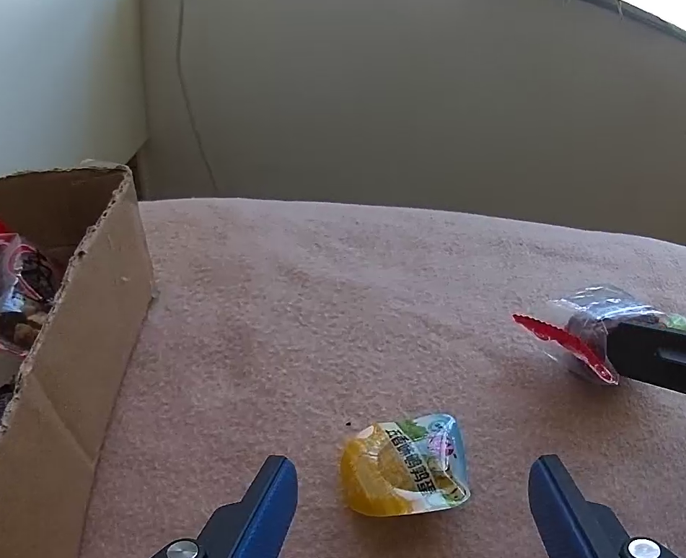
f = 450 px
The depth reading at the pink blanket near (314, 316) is 0.19 m.
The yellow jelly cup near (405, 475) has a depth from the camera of 0.12 m.
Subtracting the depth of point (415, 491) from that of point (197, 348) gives 0.06 m.
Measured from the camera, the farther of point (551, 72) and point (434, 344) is point (551, 72).
